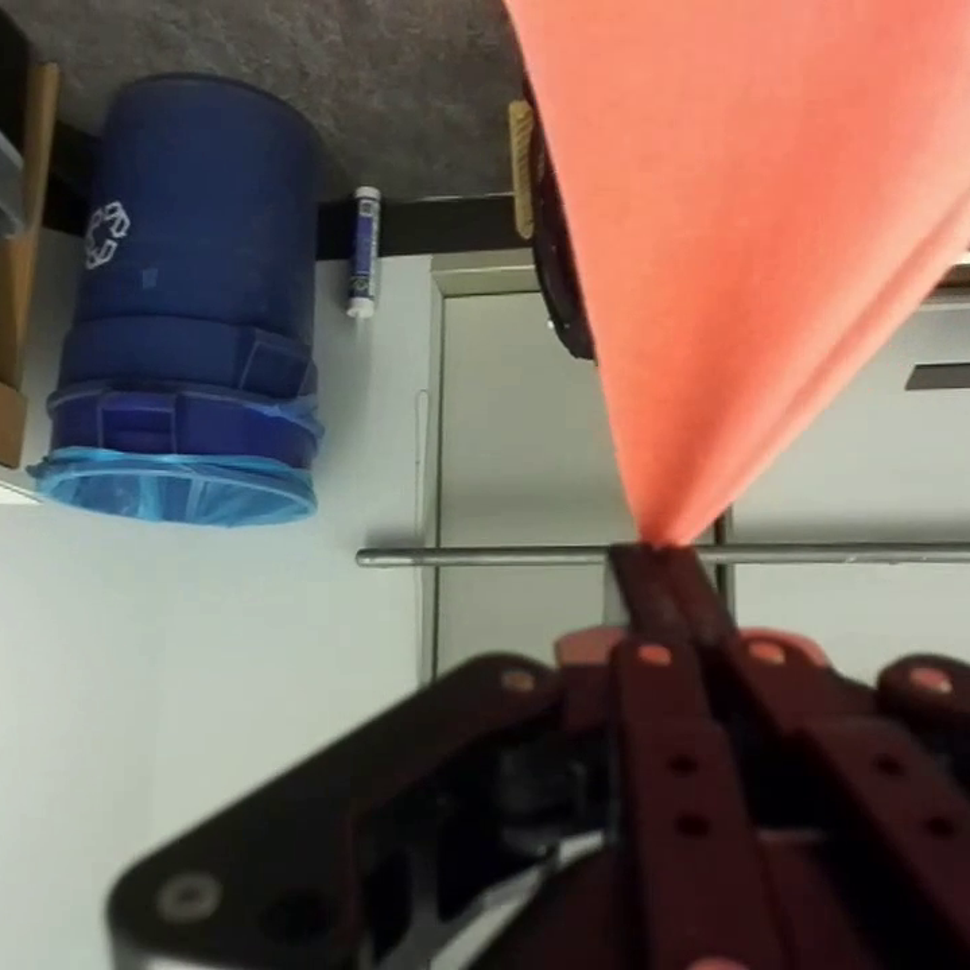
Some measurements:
The blue bin width, in cm?

Somewhere near 53 cm.

I'm curious how long the blue bin is. Measure in cm.

My estimate is 103 cm.

Say the depth of the blue bin. Measure in cm.

215 cm from the camera.

In three-dimensional space, how far apart are the wall rail near [943, 553] and the blue bin near [189, 297], in cm?

175 cm or so.

